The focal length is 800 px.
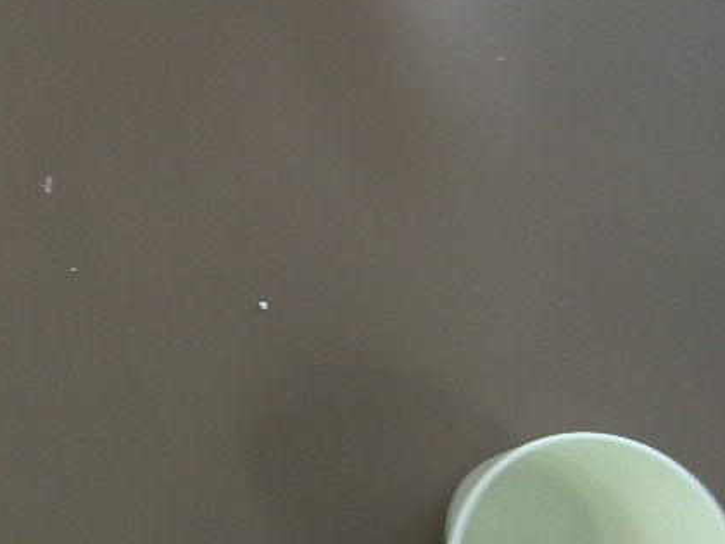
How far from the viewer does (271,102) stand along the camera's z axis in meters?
0.33

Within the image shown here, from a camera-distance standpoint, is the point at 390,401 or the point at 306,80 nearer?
the point at 390,401

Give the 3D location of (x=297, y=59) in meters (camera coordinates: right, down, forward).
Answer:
(-0.027, -0.088, 0.330)

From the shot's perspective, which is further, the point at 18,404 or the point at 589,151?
the point at 589,151

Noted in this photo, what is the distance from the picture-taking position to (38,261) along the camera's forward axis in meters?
0.31

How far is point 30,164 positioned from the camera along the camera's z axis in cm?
31.9

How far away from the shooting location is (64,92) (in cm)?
32.4

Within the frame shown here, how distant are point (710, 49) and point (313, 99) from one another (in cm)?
16.2

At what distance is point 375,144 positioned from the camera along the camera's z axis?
0.33m

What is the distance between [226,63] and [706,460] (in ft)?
0.79

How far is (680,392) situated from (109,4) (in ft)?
0.91

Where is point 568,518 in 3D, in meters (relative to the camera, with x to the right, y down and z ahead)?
(0.074, 0.090, 0.301)

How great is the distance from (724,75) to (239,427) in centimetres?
23.8

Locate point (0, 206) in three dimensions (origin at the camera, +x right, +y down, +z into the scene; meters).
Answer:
(-0.147, -0.027, 0.315)

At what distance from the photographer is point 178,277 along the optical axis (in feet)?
1.03

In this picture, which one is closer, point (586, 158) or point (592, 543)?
point (592, 543)

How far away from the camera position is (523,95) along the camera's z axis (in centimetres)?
33.1

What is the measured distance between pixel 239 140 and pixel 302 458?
0.421 ft

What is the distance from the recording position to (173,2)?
0.33m

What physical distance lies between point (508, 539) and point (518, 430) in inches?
1.54

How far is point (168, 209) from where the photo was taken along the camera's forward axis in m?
0.32
